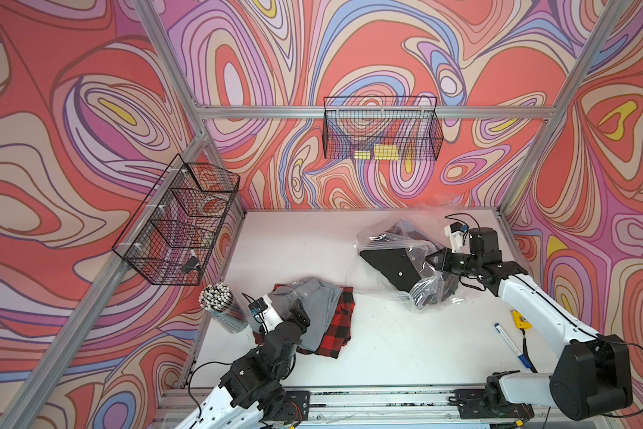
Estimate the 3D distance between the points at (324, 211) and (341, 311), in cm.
53.3
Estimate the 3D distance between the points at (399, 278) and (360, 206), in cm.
44.3
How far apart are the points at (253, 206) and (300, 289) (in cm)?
58.2
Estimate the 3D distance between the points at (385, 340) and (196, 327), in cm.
64.6
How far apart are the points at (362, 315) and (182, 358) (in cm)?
57.6
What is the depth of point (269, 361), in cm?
56.4
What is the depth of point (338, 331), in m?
0.85
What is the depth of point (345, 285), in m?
0.94
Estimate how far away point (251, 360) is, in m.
0.59
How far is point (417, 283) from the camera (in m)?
0.78
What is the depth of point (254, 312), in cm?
63.1
